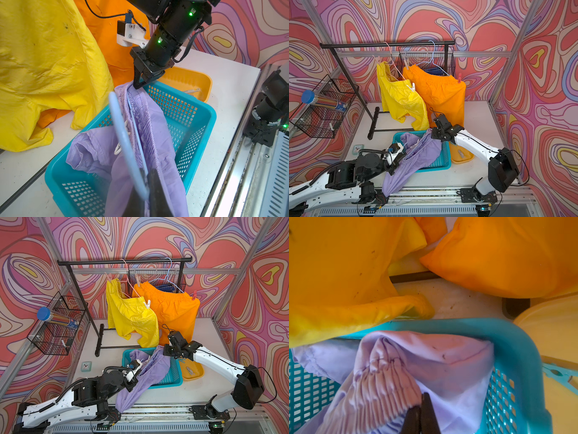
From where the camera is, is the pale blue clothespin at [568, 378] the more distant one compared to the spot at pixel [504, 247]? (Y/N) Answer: Y
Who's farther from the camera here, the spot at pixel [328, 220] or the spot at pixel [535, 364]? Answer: the spot at pixel [535, 364]
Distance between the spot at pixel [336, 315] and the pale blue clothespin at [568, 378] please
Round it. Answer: approx. 25 cm
